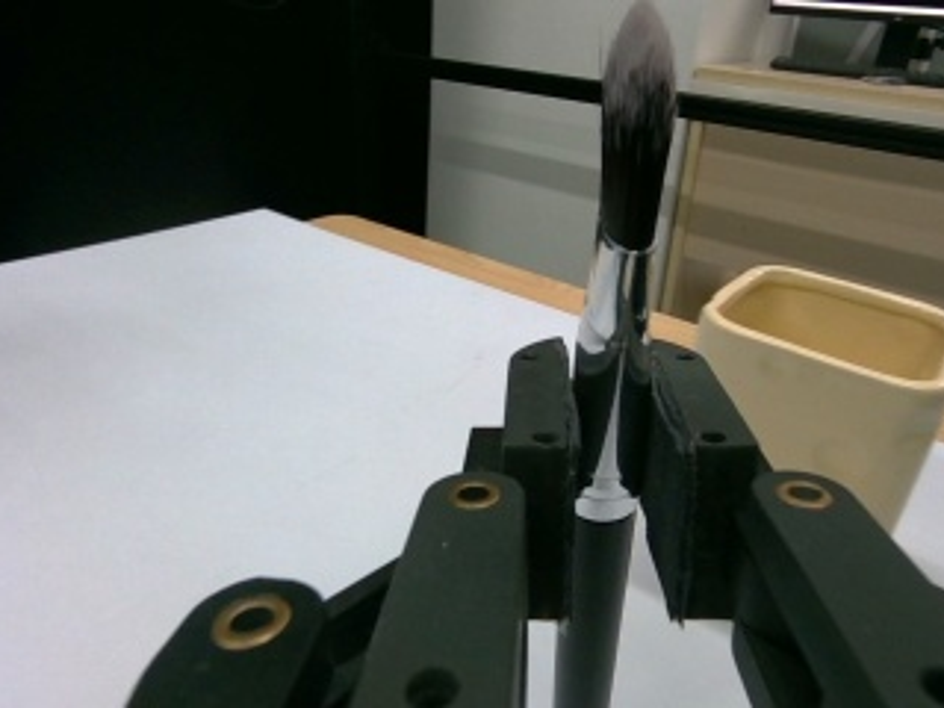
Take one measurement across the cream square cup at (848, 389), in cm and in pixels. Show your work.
Actual size ≈ 7.8 cm
Opposite edges: (701, 322), (937, 430)
Size in the image = √((937 − 701)² + (430 − 322)²) = 260 px
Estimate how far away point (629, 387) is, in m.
0.09
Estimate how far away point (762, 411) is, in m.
0.21
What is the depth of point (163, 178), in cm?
121.9
